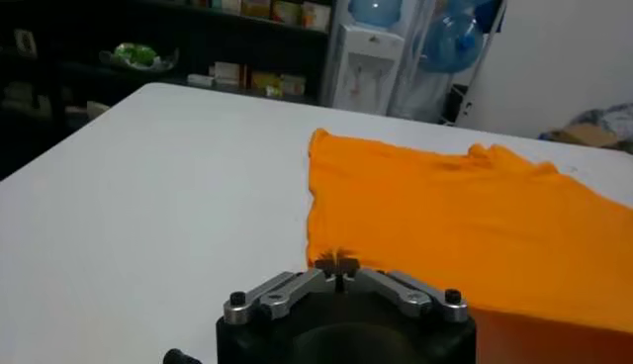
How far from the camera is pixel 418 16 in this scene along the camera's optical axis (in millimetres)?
1772

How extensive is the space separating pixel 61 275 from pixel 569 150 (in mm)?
985

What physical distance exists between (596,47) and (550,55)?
271 mm

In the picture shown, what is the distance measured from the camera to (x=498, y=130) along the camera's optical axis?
2.208 m

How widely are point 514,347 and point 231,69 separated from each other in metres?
1.865

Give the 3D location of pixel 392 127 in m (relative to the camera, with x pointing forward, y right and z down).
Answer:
(0.705, 0.163, -0.130)

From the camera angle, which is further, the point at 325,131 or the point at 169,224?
the point at 325,131

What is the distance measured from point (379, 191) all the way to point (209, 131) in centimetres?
29.7

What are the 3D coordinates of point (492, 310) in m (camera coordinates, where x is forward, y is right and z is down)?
(0.307, 0.166, 0.116)

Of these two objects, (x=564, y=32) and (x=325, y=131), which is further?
(x=564, y=32)

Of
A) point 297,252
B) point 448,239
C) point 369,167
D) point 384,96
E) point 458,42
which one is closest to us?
point 297,252

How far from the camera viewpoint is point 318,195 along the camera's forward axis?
1.395 feet

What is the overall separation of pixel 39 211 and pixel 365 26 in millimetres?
1603

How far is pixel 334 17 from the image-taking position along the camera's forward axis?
1.727 metres

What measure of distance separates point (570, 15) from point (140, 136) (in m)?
2.380

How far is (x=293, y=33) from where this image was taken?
183.5 centimetres

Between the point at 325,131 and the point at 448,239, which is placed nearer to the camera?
the point at 448,239

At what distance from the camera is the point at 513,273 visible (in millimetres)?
359

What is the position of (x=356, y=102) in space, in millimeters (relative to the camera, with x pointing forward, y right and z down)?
(1725, 210, -448)

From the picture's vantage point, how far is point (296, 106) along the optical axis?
0.714 m

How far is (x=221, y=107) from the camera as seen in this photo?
2.103 feet

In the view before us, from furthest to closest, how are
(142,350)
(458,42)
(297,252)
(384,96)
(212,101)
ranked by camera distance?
(384,96)
(458,42)
(212,101)
(297,252)
(142,350)

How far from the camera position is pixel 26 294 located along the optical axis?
249mm
